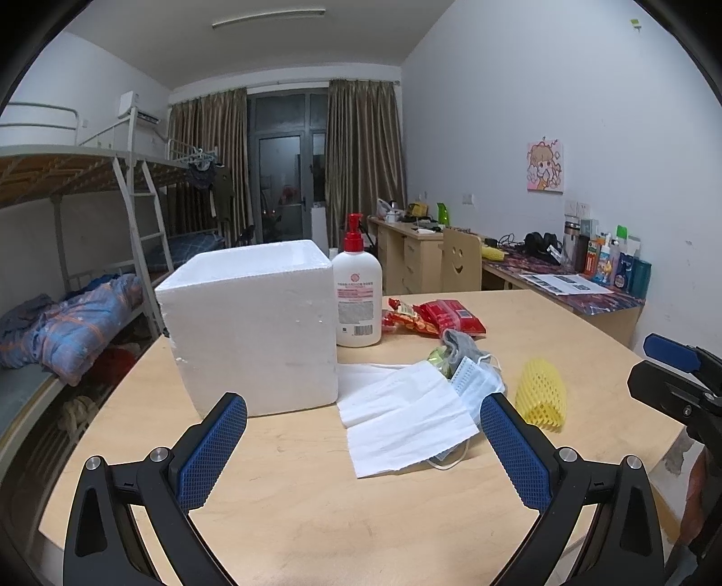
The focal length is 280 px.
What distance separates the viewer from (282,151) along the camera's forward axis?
3192 mm

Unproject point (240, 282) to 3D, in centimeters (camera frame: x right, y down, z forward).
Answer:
(-10.4, -2.7, 22.1)

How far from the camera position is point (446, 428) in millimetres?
222

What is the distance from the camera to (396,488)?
0.201 meters

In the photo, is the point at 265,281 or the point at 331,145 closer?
the point at 265,281

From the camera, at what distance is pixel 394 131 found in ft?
10.290

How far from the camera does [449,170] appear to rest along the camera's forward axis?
2.223 metres

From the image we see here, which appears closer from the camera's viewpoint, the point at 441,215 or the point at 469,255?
the point at 469,255

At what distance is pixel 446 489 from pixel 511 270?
35.26 inches

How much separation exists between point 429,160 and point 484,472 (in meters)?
3.041

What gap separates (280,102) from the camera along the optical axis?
9.462ft

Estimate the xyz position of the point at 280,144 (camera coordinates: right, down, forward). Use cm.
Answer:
(-112.0, -229.5, 315.0)

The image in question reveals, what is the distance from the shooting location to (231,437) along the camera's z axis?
0.088 meters

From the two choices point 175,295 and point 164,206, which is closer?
point 175,295

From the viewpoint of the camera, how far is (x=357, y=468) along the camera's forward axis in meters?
0.221

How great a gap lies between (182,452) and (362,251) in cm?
34.2

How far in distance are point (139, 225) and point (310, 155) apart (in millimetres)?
2409
